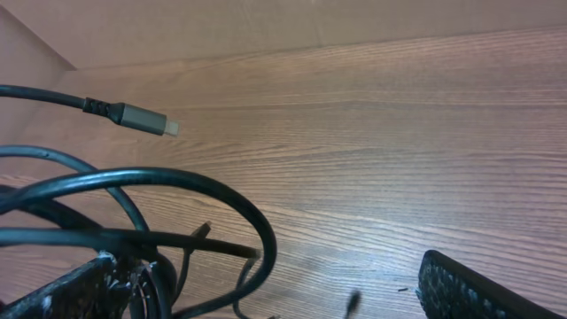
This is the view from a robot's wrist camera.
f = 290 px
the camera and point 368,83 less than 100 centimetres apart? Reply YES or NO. YES.
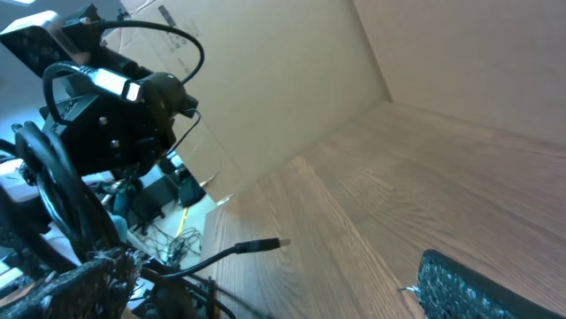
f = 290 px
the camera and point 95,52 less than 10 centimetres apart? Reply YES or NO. NO.
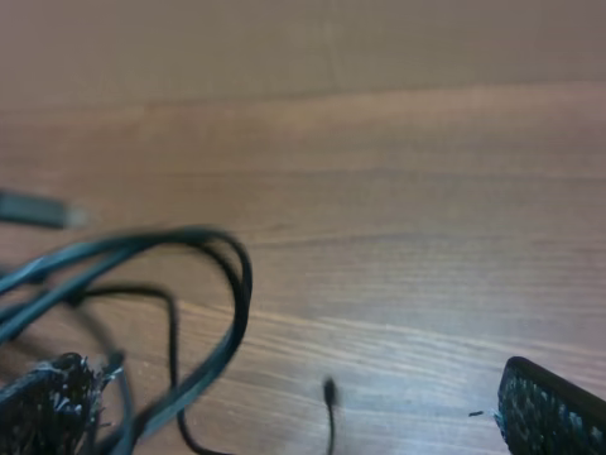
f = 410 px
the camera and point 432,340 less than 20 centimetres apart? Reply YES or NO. NO.
